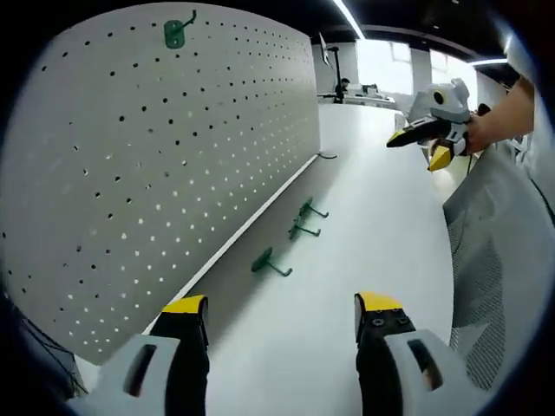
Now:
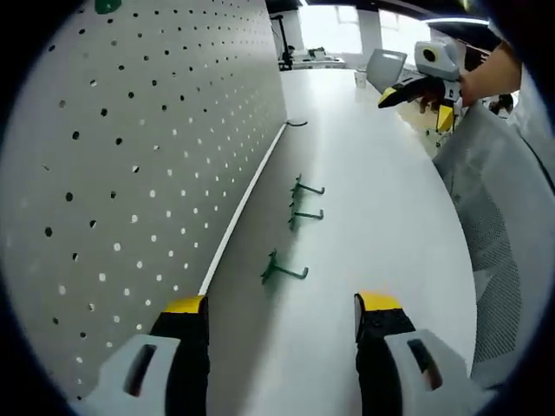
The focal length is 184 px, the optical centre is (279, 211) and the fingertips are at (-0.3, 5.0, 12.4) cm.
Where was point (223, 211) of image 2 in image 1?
[229, 222]
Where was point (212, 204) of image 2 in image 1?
[222, 215]
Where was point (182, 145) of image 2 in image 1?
[206, 162]
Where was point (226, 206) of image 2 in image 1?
[235, 218]
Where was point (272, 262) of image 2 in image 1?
[266, 257]
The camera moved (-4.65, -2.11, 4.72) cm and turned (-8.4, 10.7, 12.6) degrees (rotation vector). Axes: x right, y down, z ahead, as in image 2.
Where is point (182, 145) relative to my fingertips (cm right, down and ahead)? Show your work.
Match in image 1: (206, 162)
Lens distortion: too large to triangulate
Depth by eye ≈ 14.5 cm
Right of the camera ≈ -9.0 cm
Down from the camera ≈ -6.2 cm
From the fingertips = (right, down, depth) − fingertips = (-9.0, -6.2, 14.5) − (-0.3, 5.0, 12.4) = (-8.7, -11.2, 2.1) cm
Between the fingers? no
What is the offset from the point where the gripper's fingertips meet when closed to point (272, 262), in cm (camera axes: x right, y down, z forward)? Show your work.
Match in image 1: (266, 257)
Lens distortion: small
Corrected for the turn = (266, 257) rotated by (8.4, -10.7, -12.6) degrees = (239, 236)
Disparity in x = 239 − 272 = -33 px
Pixels from centre = 239 − 279 = -40 px
Depth = (focal length × move right − pixels from centre × move ahead) ÷ disparity = (184 × (-4.65) − (-40) × 4.72) ÷ (-33) = (-855.6 − (-188.8)) ÷ (-33) = -666.8 ÷ (-33) = 20.2 cm
Right of the camera = (x − centre x) × depth ÷ focal length = (272 − 279) × 20.2 ÷ 184 = -0.8 cm
Down from the camera = (y − centre y) × depth ÷ focal length = (262 − 211) × 20.2 ÷ 184 = 5.6 cm
From the fingertips = (right, down, depth) − fingertips = (-0.8, 5.6, 20.2) − (-0.3, 5.0, 12.4) = (-0.5, 0.6, 7.8) cm
Between the fingers? no
